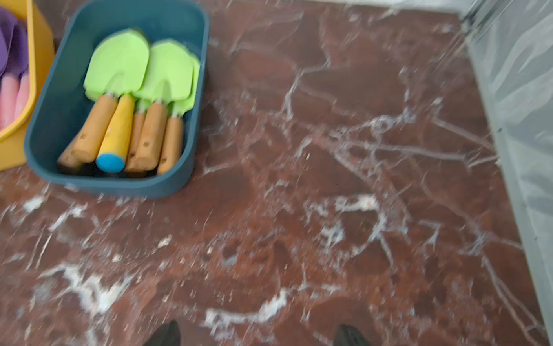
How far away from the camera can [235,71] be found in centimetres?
38.6

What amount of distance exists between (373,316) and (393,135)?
213mm

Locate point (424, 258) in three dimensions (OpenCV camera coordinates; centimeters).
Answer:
(16.3, 8.9, 30.7)

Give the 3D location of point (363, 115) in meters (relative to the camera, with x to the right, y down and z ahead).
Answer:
(0.117, -0.072, 0.377)

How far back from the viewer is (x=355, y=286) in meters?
0.29

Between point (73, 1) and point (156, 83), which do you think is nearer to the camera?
point (156, 83)

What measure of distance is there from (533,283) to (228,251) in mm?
336

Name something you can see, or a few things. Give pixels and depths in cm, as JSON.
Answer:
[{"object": "yellow handle", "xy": [116, 130], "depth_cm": 27.4}]

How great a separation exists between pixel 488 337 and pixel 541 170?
0.24 metres

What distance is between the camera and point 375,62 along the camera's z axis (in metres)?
0.42

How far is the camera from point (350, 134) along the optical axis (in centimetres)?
36.2

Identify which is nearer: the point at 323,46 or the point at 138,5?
the point at 138,5

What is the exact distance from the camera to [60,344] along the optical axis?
23.2cm

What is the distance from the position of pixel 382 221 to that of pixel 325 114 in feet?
0.49

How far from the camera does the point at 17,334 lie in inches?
9.08

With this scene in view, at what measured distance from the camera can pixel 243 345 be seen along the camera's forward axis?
25.1 cm

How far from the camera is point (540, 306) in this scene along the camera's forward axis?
0.983 feet

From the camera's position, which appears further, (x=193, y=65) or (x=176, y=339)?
(x=193, y=65)
